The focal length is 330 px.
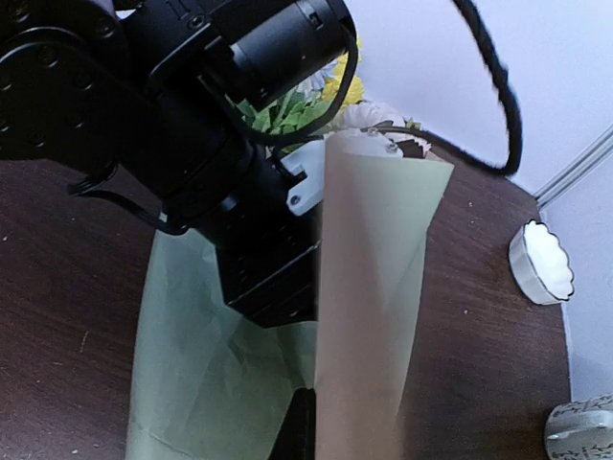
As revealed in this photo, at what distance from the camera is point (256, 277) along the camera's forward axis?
6.60 inches

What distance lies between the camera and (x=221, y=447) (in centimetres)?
19.7

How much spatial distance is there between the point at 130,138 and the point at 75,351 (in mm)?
196

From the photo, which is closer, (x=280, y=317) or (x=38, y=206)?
(x=280, y=317)

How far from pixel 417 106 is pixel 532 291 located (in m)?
0.36

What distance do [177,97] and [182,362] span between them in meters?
0.19

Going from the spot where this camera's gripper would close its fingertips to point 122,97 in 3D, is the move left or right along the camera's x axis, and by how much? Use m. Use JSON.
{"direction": "left", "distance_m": 0.064}

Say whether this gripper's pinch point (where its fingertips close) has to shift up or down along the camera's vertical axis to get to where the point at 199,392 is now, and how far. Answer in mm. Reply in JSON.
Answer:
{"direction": "down", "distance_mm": 70}

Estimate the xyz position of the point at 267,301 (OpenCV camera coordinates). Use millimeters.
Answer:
(-24, 40, 174)

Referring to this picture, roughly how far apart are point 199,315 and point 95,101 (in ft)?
0.65

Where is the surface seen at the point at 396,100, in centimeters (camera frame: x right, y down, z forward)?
(14.7, -22.2, 52.2)

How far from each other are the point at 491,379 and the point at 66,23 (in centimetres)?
44.3

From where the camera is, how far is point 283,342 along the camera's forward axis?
0.26 meters

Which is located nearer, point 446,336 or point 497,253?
point 446,336

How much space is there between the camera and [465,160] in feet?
1.73

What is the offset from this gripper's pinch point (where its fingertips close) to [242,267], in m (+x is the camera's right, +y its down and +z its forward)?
(-0.039, -0.033, 0.083)

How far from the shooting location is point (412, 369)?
287mm

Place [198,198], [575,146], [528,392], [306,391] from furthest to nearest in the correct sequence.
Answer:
[575,146], [528,392], [198,198], [306,391]

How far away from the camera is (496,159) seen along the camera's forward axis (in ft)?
1.86

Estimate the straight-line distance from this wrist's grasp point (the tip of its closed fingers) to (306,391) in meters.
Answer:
0.01

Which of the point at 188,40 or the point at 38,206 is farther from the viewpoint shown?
the point at 38,206

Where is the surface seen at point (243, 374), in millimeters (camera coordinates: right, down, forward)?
(-53, 115, 235)

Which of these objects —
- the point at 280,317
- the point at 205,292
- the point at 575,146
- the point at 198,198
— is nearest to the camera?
the point at 198,198

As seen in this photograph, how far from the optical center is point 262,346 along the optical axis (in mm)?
253

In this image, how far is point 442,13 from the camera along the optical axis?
386mm

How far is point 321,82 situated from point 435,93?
0.25m

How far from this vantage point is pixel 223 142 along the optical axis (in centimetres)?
14.4
